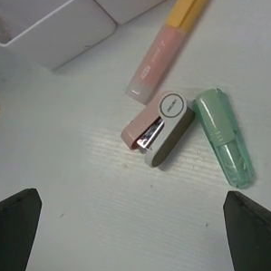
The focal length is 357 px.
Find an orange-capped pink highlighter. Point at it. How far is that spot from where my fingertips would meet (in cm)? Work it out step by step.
Where the fingertips would meet: at (129, 199), depth: about 14.9 cm
Orange-capped pink highlighter: at (168, 42), depth: about 31.9 cm
Ahead = object depth - fingertip depth = 31.9 - 14.9 = 17.0 cm
Right of the fingertips: about 2.8 cm
Down from the fingertips: about -11.9 cm
Total distance = sqrt(ahead^2 + right^2 + down^2) = sqrt(17.0^2 + 2.8^2 + (-11.9)^2) = 20.9 cm
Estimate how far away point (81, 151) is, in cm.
35.6
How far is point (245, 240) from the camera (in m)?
0.117
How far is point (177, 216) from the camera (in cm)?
30.7
